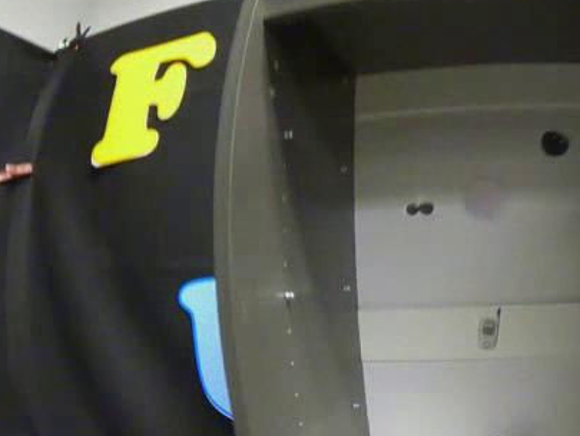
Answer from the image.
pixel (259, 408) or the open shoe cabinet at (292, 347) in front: pixel (259, 408)
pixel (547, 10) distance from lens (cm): 35.2
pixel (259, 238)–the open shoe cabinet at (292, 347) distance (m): 0.115
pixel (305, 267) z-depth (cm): 45.1
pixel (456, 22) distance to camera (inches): 16.3
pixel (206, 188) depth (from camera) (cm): 81.0
